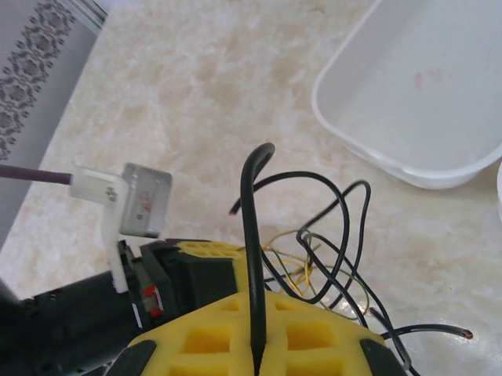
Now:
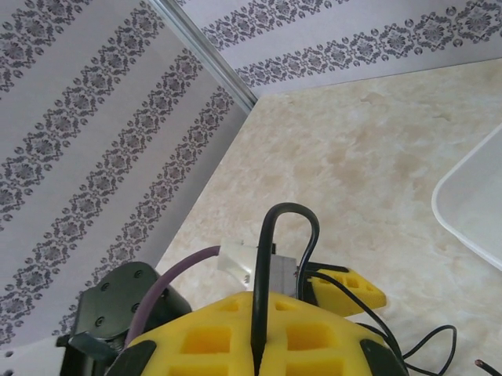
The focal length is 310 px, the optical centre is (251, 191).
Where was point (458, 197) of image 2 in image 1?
[339, 97]
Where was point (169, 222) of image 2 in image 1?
[12, 186]
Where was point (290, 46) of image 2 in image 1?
out of view
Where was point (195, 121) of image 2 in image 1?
[18, 44]
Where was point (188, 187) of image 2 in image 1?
[31, 138]
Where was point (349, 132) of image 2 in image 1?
[218, 41]
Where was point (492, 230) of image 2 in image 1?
[375, 130]
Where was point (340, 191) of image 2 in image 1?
[213, 112]
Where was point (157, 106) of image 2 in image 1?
out of view
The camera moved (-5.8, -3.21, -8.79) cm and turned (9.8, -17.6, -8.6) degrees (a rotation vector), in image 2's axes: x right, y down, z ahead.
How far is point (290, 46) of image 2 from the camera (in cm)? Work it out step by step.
In image 1: out of view, so can't triangulate
Estimated depth ~ 67.1 cm
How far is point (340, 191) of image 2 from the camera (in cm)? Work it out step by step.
In image 1: (213, 112)
Lens distortion: small
Corrected for the turn = (213, 112) rotated by (-9.8, 17.6, 8.6) degrees = (317, 169)
Parallax in x = 317 - 340 = -23 px
Pixels from centre = 317 - 251 = 66 px
Depth = (focal length * move right - pixels from centre * move ahead) / parallax = (310 * (-5.8) - 66 * (-8.79)) / (-23) = (-1798 - (-580.14)) / (-23) = -1217.86 / (-23) = 53.0 cm
